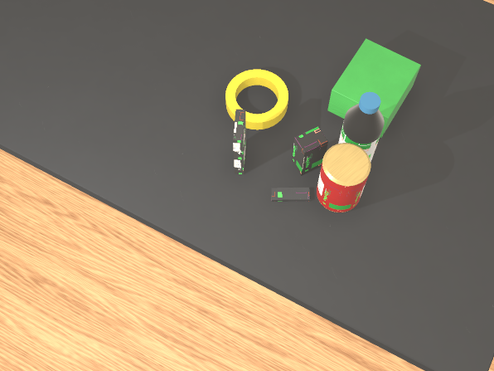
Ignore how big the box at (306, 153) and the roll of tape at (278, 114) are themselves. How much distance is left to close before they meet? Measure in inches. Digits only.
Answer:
3.0
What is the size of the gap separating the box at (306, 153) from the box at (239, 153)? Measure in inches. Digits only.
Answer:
3.1
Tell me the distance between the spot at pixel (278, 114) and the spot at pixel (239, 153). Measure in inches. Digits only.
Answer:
5.2
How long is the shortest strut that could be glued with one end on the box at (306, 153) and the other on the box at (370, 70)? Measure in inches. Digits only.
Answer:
3.3
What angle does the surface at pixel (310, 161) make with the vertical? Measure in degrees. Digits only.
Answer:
0
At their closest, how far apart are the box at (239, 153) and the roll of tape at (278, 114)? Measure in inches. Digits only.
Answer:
1.4
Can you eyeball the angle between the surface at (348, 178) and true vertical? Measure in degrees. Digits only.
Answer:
88
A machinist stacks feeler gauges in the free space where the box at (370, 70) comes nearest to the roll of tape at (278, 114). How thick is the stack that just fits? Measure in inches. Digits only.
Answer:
2.8
